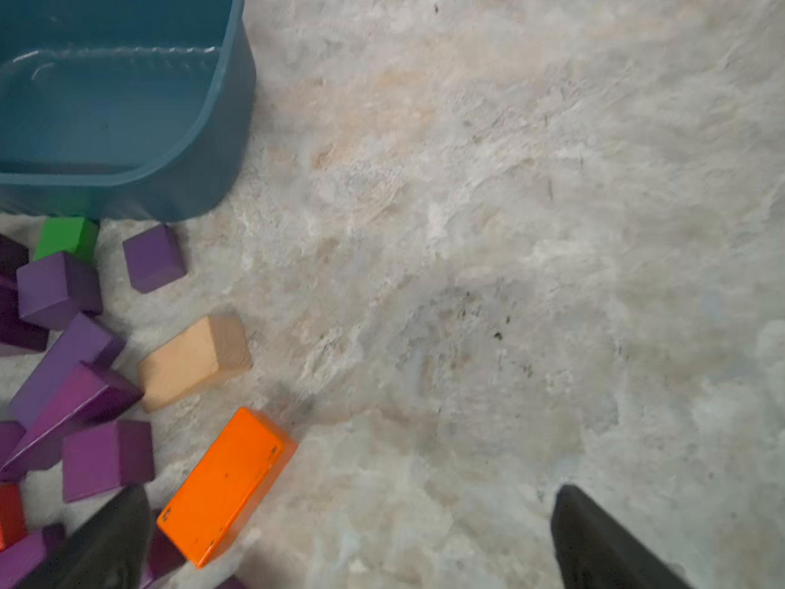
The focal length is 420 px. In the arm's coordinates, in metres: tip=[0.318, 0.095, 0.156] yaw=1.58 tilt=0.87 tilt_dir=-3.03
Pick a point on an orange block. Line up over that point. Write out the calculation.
Orange block: at (227, 487)
Spot straight below the gripper: (390, 480)
Error right in the image ≈ -0.079 m
Error up in the image ≈ -0.003 m
Image right, in the arm's axes = (cos(yaw), sin(yaw)) = (cos(1.58), sin(1.58)) = (-0.009, 1.000)
Image up, in the arm's axes = (-sin(yaw), cos(yaw)) = (-1.000, -0.009)
Move = error right * image right + error up * image up = -0.079 * (-0.009, 1.000) + (-0.003) * (-1.000, -0.009) = (0.004, -0.079) m
Target = tip + move = (0.318, 0.095) + (0.004, -0.079) = (0.322, 0.016) m
Length of the move = sqrt(0.004^2 + (-0.079)^2) = 0.079 m
Lined up already (within 0.02 m)? 0.079 >= 0.02, so no
